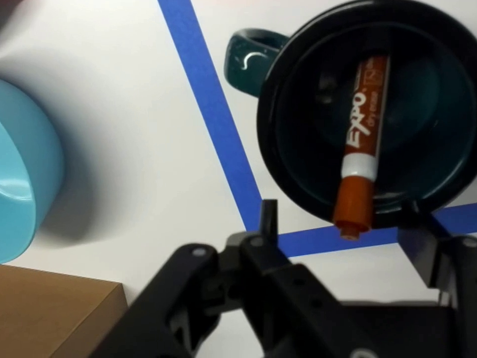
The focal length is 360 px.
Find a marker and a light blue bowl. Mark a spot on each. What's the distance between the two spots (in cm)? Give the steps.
Marker: pixel (367, 115), depth ~ 18.2 cm
Light blue bowl: pixel (40, 164), depth ~ 27.6 cm
Difference in the image plane ~ 22.3 cm
Depth difference = 27.6 - 18.2 = 9.4 cm
Total distance = sqrt(difference in the image plane**2 + depth difference**2) = sqrt(22.3**2 + 9.4**2) = 24.2 cm
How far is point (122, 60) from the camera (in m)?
0.28
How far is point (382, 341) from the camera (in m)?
0.08
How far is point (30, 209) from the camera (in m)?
0.35
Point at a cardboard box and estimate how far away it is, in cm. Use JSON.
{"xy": [24, 318], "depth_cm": 33.6}
